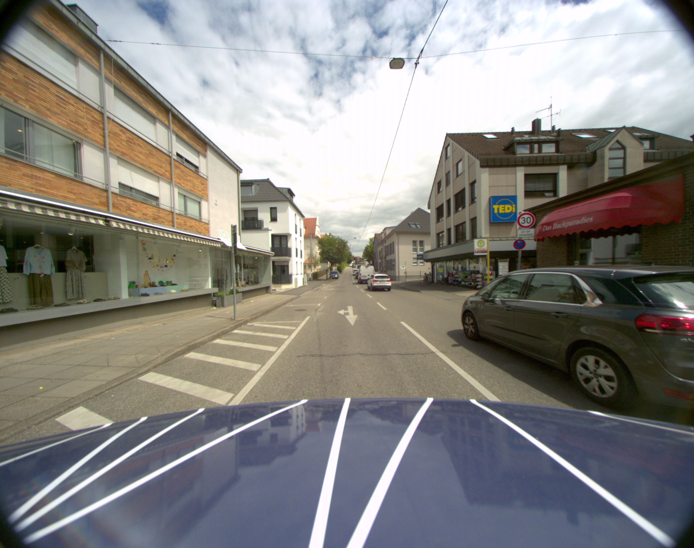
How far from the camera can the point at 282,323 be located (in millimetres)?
8930

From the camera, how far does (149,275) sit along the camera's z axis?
9.35 m

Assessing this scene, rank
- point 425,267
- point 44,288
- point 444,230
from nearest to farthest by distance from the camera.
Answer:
point 44,288, point 444,230, point 425,267

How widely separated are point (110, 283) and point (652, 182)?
1528 cm

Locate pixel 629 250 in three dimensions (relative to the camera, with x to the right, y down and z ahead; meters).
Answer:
(11.02, -1.05, 9.57)

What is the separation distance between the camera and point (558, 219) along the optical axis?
833 centimetres

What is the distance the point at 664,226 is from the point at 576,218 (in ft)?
6.06

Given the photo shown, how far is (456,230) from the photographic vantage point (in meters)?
24.4

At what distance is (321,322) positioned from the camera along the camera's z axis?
8.99 m

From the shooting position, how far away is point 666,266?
6.09 m

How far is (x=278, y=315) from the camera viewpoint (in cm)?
1069

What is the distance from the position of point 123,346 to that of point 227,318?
11.8 ft

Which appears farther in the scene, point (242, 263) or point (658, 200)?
point (242, 263)

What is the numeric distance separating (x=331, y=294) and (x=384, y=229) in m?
34.0

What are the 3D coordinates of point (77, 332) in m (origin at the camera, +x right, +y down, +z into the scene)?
(-6.65, 1.37, 5.98)

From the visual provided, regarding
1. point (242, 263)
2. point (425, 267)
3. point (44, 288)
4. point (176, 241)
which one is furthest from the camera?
point (425, 267)

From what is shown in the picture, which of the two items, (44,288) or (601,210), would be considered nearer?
(44,288)

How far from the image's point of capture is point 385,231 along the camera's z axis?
174 ft

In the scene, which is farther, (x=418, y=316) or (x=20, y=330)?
(x=418, y=316)

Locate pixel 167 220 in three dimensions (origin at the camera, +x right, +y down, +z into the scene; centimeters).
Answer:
(-891, -276, 1201)

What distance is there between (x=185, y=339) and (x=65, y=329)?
2.52m

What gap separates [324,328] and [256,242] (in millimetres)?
20971

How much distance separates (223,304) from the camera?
1175 cm
